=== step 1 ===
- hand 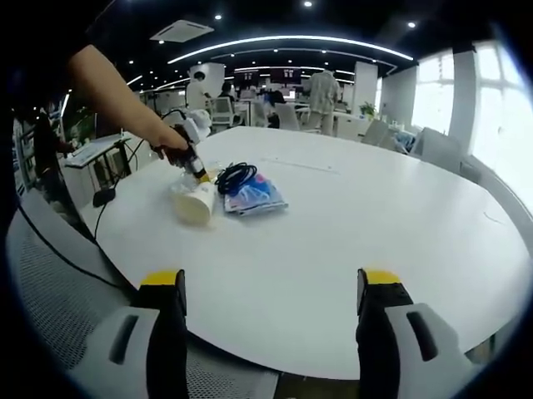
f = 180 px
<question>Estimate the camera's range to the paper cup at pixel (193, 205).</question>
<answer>Roughly 12.5 inches.</answer>
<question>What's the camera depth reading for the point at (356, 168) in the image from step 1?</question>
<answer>Roughly 24.2 inches from the viewpoint.</answer>
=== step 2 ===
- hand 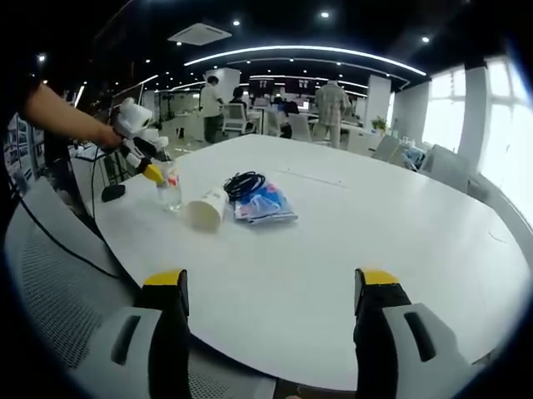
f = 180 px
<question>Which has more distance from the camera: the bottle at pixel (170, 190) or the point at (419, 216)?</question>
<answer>That's the point at (419, 216).</answer>
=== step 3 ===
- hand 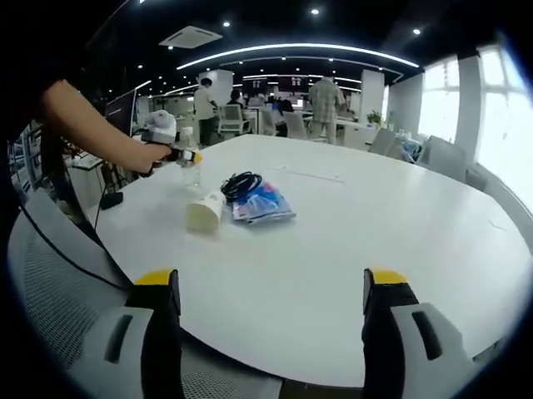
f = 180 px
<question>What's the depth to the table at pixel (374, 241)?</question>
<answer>Depth: 12.5 inches.</answer>
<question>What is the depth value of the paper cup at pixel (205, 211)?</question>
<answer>About 12.7 inches.</answer>
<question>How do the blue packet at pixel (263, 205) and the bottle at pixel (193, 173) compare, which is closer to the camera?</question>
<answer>That's the blue packet.</answer>
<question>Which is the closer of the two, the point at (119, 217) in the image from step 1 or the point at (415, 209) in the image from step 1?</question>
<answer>The point at (119, 217) in the image from step 1, I think.</answer>
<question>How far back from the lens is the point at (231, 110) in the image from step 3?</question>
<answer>It's 111.5 inches away.</answer>
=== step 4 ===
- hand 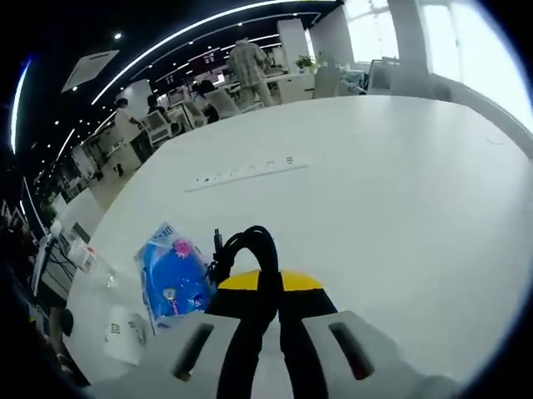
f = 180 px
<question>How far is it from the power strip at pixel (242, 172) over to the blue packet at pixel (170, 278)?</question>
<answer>Around 10.7 inches, point to point.</answer>
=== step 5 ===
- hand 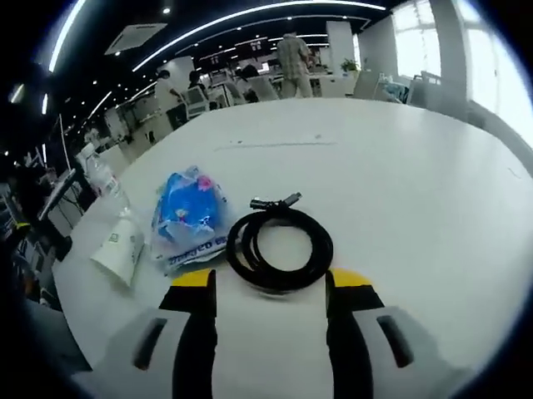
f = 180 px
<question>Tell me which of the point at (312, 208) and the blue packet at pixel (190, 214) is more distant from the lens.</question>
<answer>The point at (312, 208) is more distant.</answer>
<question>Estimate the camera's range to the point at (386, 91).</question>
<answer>Close to 72.0 inches.</answer>
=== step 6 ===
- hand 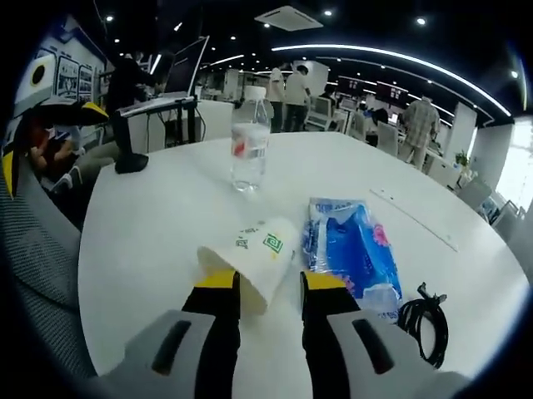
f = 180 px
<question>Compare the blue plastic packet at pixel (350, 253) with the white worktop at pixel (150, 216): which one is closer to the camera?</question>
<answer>The blue plastic packet, by the look of it.</answer>
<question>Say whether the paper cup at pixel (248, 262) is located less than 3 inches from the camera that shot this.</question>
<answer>no</answer>
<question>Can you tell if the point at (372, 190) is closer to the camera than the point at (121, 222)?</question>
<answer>no</answer>
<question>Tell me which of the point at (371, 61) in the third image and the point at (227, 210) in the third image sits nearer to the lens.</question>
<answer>That would be the point at (227, 210) in the third image.</answer>
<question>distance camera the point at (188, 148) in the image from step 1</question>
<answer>Its depth is about 14.1 inches.</answer>
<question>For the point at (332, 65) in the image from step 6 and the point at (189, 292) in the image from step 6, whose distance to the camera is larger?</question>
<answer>It's the point at (332, 65) in the image from step 6.</answer>
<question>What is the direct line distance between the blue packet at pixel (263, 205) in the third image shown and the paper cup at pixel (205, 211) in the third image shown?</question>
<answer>Best guess: 4.7 inches.</answer>
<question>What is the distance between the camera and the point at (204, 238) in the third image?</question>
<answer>Estimated at 12.7 inches.</answer>
